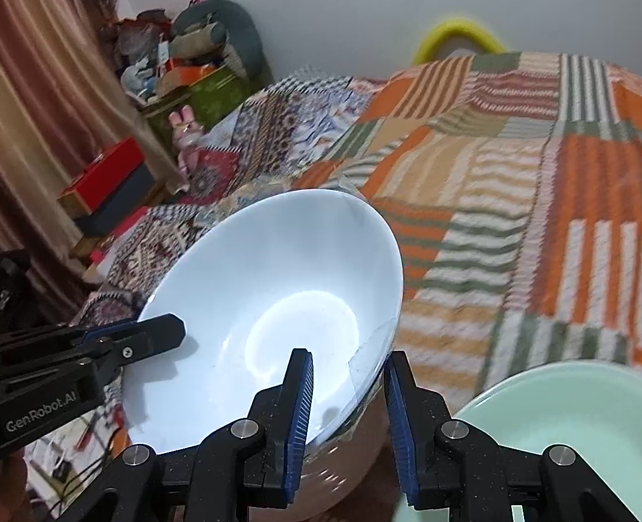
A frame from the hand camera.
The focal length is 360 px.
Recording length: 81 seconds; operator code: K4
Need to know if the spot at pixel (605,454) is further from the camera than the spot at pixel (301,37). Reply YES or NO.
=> NO
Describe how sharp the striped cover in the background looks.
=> Fairly sharp, slightly soft
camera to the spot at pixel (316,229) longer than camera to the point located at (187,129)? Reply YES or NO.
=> NO
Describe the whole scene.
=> A white bowl is tilted up in front of a black gripper in what looks like a bedroom, with part of a pale green dish at the lower right. Behind them is a patchwork cover with striped patches in orange, green and tan. Curtains, stacked boxes and a pile of assorted items fill the left side, against a pale wall.
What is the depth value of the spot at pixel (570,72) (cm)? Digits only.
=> 50.0
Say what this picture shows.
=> A black gripper is close to a tilted white bowl, with a pale green dish to the right and a colourful patchwork cover behind.
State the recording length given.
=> 81 seconds
